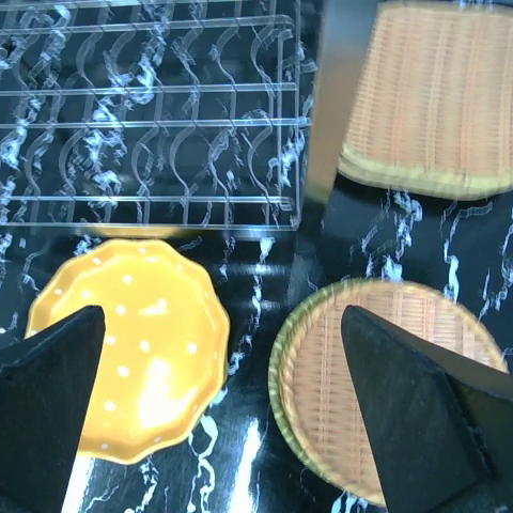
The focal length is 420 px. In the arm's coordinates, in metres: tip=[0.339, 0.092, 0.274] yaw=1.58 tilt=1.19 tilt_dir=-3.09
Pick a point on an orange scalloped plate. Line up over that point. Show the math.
Orange scalloped plate: at (161, 371)
Where the gripper would land: (256, 367)
Offset right in the image ≈ -0.082 m
Offset up in the image ≈ -0.004 m
Image right, in the arm's axes = (cos(yaw), sin(yaw)) = (cos(1.58), sin(1.58)) = (-0.009, 1.000)
Image up, in the arm's axes = (-sin(yaw), cos(yaw)) = (-1.000, -0.009)
Move = offset right · image right + offset up · image up = -0.082 · (-0.009, 1.000) + (-0.004) · (-1.000, -0.009) = (0.005, -0.082) m
Goal = tip + move = (0.339, 0.092) + (0.005, -0.082) = (0.344, 0.010) m
Length of the move = √(0.005² + (-0.082)²) = 0.082 m
Lined up already (within 0.02 m)? 0.082 ≥ 0.02, so no
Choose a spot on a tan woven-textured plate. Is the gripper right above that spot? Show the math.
Tan woven-textured plate: at (451, 118)
Where the gripper would land: (256, 367)
Offset right in the image ≈ 0.199 m
Offset up in the image ≈ 0.229 m
Image right, in the arm's axes = (cos(yaw), sin(yaw)) = (cos(1.58), sin(1.58)) = (-0.009, 1.000)
Image up, in the arm's axes = (-sin(yaw), cos(yaw)) = (-1.000, -0.009)
Move = offset right · image right + offset up · image up = 0.199 · (-0.009, 1.000) + 0.229 · (-1.000, -0.009) = (-0.231, 0.197) m
Goal = tip + move = (0.339, 0.092) + (-0.231, 0.197) = (0.108, 0.289) m
Length of the move = √((-0.231)² + 0.197²) = 0.304 m
Lined up (within 0.02 m)? 0.304 ≥ 0.02, so no
